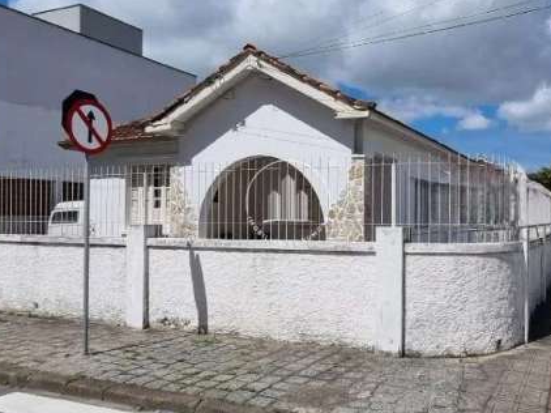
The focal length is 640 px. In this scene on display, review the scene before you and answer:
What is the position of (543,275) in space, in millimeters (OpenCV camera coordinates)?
(5210, 1329, 12430)

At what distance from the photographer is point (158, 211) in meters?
12.4

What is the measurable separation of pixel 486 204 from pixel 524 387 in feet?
9.29

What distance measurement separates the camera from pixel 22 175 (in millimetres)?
10859

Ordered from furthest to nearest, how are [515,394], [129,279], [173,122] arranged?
[173,122]
[129,279]
[515,394]

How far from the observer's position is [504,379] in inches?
251

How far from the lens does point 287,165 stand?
1063 cm

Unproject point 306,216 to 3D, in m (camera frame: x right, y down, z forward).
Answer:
(0.53, 0.17, 11.05)

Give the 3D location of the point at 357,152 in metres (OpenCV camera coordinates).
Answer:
(1.28, -0.85, 10.01)

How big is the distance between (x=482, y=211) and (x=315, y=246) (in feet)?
7.50

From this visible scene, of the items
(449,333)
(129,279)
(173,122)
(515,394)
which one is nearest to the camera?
(515,394)

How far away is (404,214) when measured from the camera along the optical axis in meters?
7.93

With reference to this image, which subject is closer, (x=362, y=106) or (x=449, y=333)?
(x=449, y=333)

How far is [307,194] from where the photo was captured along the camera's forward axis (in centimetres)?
1111

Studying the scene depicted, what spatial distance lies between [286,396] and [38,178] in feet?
21.5

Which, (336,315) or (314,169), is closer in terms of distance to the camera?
(336,315)

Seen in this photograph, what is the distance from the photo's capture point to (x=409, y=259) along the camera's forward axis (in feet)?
23.8

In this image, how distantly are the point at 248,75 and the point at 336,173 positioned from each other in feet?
7.60

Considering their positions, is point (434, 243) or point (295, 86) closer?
point (434, 243)

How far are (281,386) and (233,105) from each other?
5983 millimetres

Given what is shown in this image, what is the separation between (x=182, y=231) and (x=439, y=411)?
21.3 feet

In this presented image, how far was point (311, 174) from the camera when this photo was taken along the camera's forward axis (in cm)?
1008

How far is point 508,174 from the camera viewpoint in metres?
8.89
